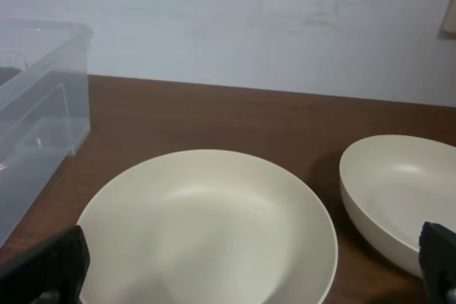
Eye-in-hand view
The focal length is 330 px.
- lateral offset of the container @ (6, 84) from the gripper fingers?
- 18.3 cm left.
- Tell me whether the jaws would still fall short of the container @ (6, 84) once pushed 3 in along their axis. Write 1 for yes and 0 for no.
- 1
